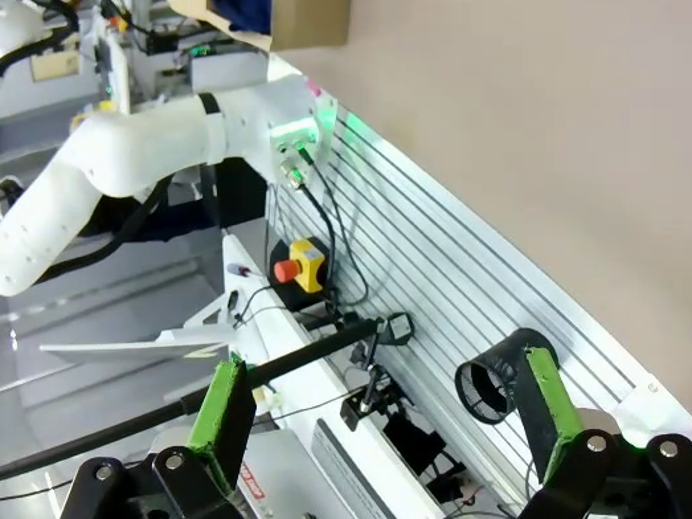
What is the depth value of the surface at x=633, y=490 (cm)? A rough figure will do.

8 cm

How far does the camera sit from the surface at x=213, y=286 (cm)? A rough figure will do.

421 cm

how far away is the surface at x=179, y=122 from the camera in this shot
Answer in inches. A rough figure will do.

27 in

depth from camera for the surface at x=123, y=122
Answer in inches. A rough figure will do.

25 in

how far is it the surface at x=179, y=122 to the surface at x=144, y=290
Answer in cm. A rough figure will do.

358 cm

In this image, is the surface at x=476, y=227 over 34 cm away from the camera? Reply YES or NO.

YES

